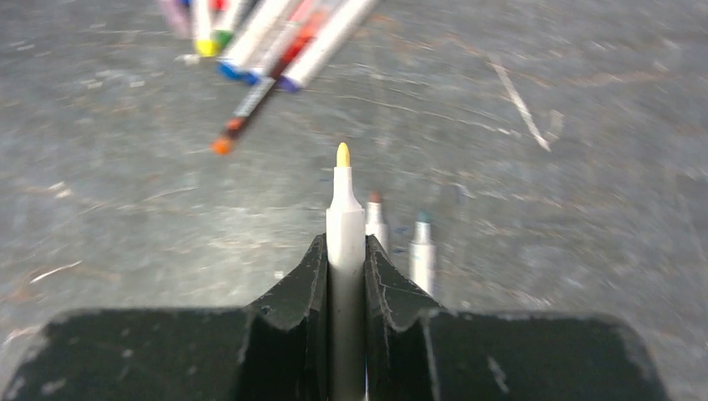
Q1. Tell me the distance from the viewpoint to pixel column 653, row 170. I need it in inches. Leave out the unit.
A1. 8.6

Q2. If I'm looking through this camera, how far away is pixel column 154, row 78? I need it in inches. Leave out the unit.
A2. 9.8

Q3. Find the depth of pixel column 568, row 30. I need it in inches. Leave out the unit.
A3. 9.0

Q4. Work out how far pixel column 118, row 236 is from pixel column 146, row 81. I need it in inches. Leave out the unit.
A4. 4.2

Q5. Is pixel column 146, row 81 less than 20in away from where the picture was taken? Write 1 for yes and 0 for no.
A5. 1

